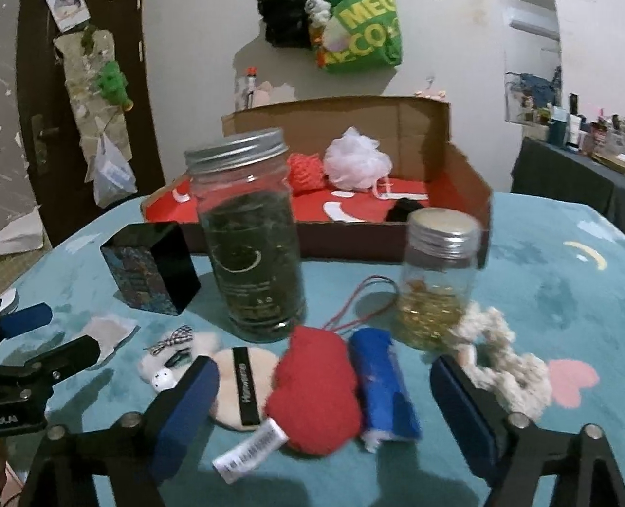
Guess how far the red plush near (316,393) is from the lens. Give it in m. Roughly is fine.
0.12 m
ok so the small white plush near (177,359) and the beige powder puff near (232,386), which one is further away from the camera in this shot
the small white plush
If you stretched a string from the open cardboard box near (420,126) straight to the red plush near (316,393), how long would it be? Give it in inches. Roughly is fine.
17 in
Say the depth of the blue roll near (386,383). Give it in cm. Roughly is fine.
13 cm
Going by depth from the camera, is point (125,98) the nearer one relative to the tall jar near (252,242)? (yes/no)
no
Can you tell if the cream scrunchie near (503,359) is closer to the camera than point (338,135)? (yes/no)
yes
